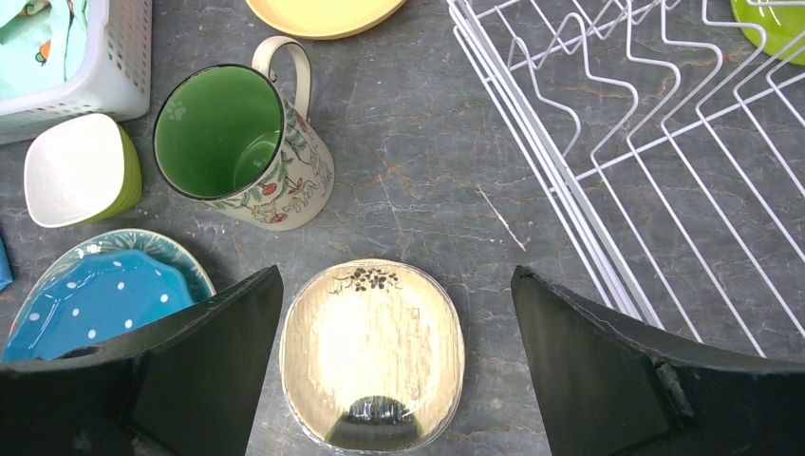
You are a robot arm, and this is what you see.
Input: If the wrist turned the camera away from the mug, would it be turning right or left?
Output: Right
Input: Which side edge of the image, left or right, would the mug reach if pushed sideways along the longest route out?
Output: Right
